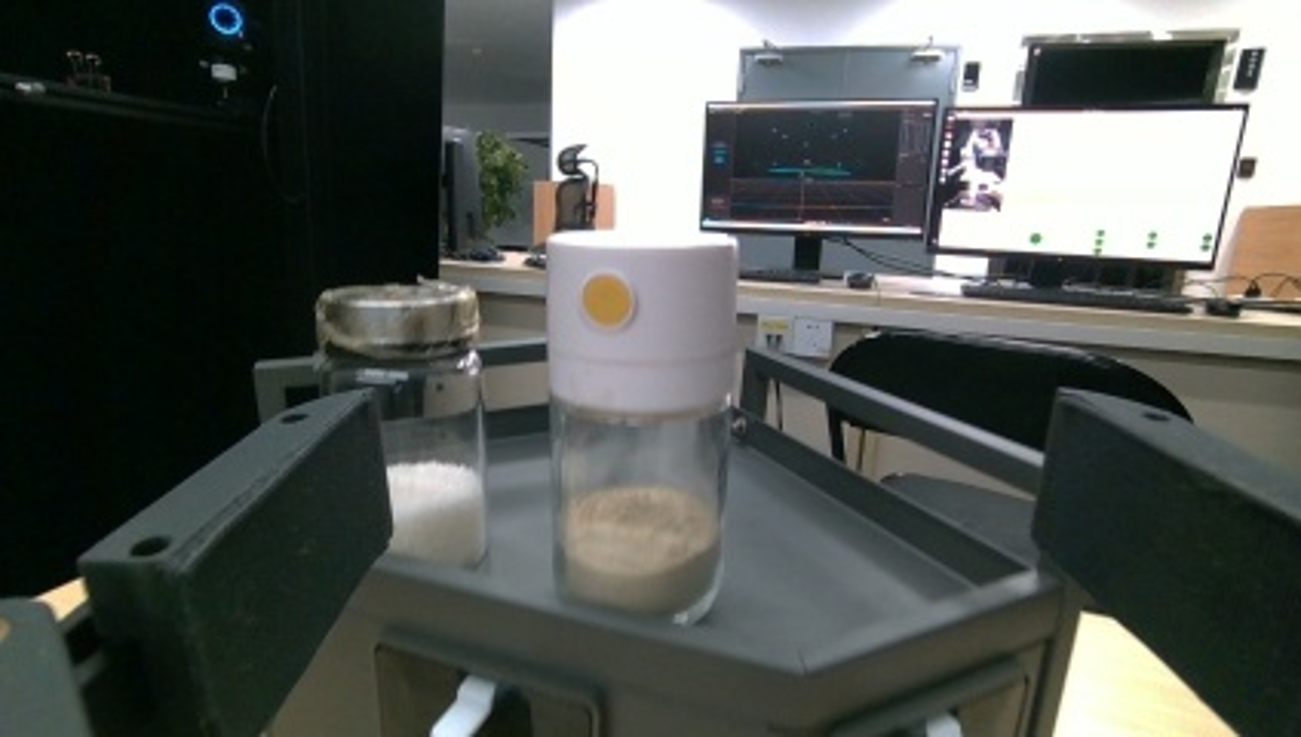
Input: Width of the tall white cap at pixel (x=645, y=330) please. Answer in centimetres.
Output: roughly 5.8 centimetres
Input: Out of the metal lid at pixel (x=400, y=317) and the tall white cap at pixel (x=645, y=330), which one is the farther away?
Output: The metal lid is the farther one.
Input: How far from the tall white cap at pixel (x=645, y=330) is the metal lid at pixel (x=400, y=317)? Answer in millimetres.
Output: approx 96 millimetres
